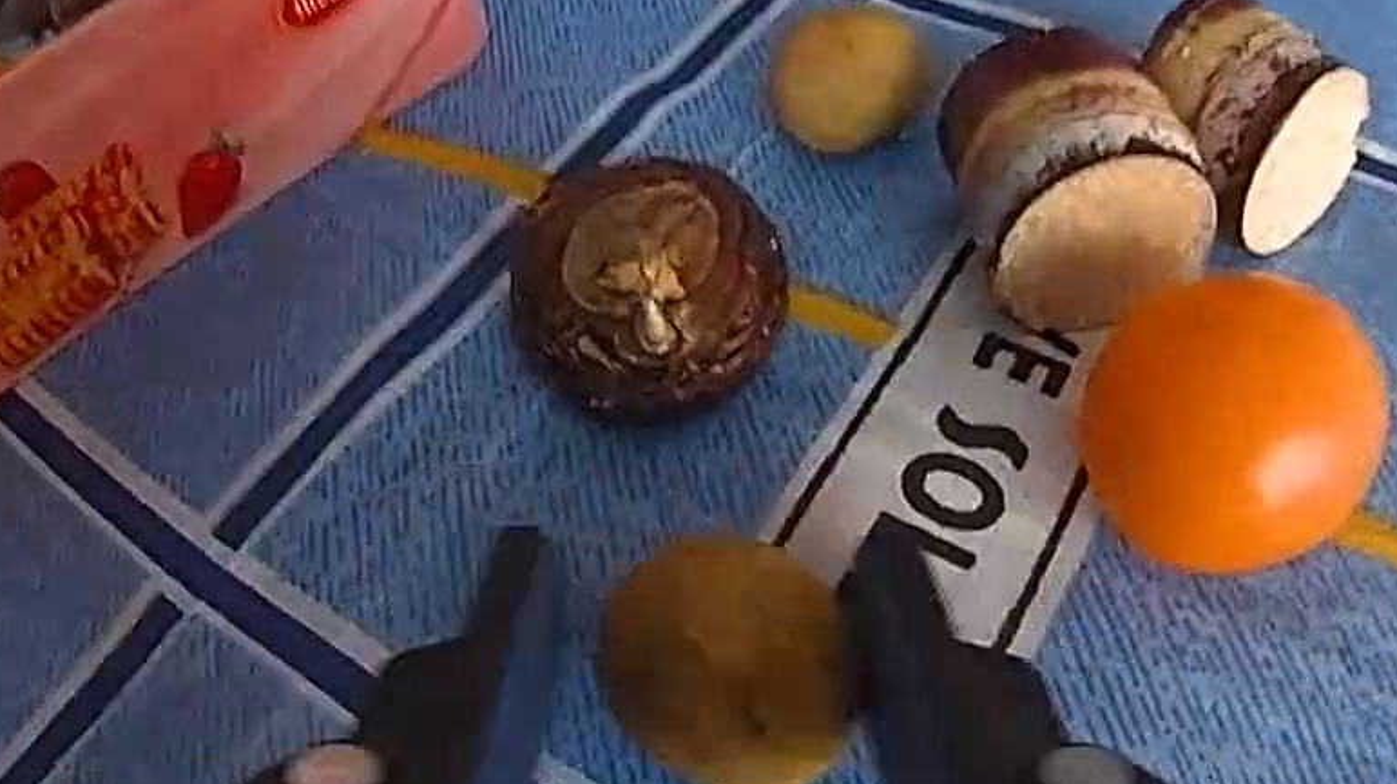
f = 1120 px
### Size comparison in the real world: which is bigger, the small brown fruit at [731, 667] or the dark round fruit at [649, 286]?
The dark round fruit

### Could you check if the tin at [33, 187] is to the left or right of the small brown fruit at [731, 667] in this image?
Left

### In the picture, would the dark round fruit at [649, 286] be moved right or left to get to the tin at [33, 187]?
Left

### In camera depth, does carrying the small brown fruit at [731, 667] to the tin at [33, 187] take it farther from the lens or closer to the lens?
Farther

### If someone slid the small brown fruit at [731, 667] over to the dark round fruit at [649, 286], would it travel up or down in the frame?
Up

